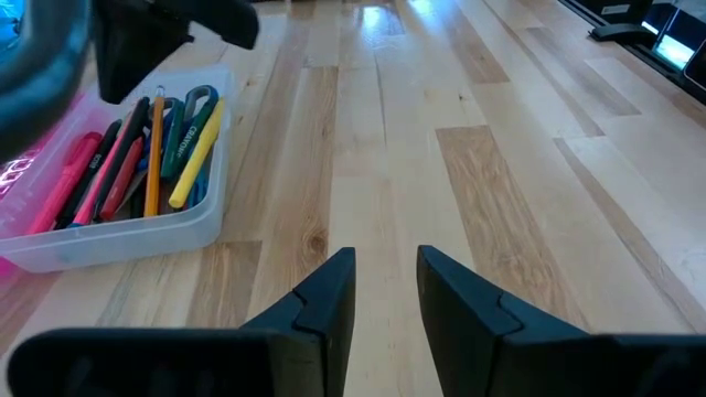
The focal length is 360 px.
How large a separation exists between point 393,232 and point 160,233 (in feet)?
0.458

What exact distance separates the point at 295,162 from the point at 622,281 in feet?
0.758

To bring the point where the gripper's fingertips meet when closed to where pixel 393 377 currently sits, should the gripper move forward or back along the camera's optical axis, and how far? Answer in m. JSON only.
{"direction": "forward", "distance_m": 0.058}

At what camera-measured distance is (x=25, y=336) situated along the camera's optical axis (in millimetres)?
197

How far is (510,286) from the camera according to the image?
0.648 ft

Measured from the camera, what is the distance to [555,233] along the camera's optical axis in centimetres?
22.1

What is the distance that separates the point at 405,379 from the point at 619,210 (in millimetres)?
179

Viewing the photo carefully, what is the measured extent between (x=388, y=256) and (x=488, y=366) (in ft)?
0.513

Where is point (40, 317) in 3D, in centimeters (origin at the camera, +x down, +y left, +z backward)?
(6.7, 18.3, -20.5)

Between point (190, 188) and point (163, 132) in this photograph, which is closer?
point (190, 188)

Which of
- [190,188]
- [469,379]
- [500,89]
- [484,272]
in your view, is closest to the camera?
[469,379]

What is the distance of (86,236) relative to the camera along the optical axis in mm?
201

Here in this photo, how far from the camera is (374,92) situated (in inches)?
14.31

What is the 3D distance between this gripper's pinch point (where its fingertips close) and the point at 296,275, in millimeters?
116

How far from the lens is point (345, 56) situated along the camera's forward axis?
0.431m

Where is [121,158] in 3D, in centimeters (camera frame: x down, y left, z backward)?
(-3.4, 17.7, -26.9)

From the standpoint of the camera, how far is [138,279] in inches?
8.63

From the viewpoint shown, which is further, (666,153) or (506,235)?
(666,153)

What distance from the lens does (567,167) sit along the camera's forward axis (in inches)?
10.33

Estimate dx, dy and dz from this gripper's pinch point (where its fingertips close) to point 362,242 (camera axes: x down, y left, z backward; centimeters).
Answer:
(0.6, 0.6, -11.8)

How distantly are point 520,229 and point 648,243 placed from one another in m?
0.072

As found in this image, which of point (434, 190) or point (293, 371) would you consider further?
point (434, 190)

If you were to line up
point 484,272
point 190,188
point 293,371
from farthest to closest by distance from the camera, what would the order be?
point 190,188
point 484,272
point 293,371

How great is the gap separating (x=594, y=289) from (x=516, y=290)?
1.62 inches

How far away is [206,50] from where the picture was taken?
1.588 ft

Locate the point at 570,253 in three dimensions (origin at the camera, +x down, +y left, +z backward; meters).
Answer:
(0.030, -0.127, -0.210)

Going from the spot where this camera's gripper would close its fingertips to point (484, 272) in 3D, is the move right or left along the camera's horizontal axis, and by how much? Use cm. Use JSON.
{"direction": "right", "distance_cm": 6.4}
